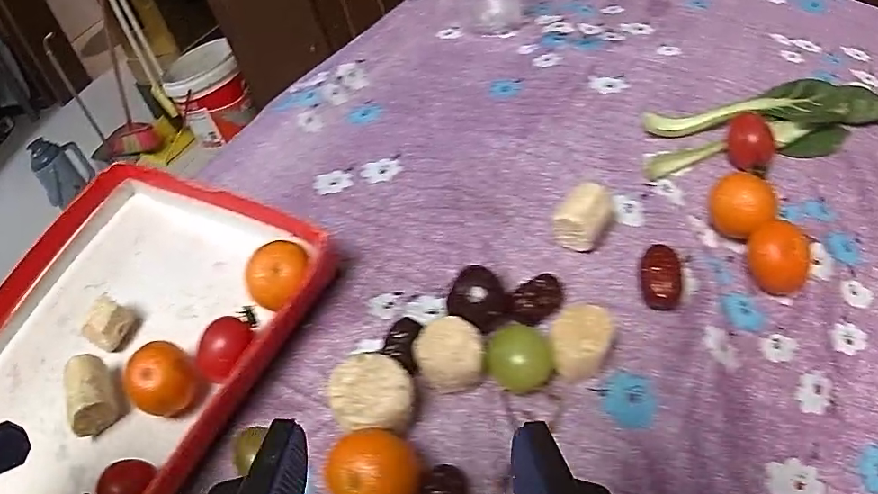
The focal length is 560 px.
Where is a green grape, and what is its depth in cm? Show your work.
Pixel: (517, 353)
Edges: (494, 333), (544, 383)
Apparent size = √((544 − 494)² + (383 − 333)²) = 71 px
True size ≈ 2.9 cm
Depth = focal length × true size / apparent size = 560 × 2.9 / 71 = 22.9 cm
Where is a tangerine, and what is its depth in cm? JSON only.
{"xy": [777, 251], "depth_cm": 20.5}
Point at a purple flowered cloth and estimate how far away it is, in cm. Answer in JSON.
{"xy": [822, 426], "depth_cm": 17.4}
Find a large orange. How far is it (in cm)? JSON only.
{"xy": [372, 470], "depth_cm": 18.9}
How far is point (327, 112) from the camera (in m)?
0.40
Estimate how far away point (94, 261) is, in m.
0.34
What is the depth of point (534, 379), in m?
0.21
